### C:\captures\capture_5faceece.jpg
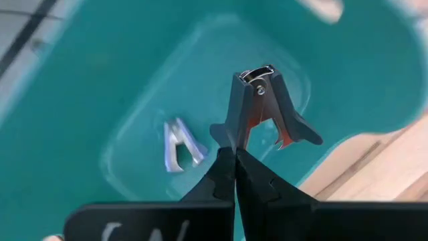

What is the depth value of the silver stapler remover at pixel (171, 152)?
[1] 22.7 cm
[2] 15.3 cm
1

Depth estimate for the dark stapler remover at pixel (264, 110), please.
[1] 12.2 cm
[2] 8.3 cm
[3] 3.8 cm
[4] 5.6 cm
1

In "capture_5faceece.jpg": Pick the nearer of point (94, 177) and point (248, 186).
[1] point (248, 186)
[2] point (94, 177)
1

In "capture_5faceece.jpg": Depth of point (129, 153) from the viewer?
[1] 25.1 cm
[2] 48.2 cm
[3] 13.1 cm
1

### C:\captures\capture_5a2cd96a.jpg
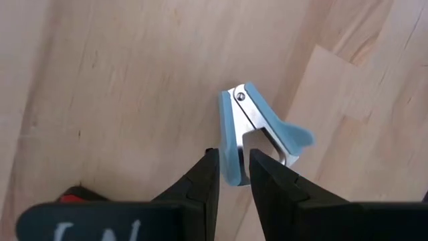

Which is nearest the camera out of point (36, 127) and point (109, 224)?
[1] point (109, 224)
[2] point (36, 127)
1

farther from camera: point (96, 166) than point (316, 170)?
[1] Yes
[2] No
2

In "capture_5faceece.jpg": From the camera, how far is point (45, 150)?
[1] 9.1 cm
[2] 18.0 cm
2

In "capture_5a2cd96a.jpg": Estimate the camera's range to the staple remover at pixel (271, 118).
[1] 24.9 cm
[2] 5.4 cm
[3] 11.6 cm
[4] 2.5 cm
3

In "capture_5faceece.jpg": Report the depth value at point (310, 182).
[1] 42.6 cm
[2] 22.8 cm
2

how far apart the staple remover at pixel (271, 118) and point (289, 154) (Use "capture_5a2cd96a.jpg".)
2.2 cm

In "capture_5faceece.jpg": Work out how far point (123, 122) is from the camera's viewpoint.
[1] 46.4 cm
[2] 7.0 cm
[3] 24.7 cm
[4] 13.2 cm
3

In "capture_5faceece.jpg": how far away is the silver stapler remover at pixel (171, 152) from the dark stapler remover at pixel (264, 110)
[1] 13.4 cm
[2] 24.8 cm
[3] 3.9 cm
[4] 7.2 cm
1

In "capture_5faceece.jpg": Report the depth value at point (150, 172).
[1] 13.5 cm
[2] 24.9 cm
2

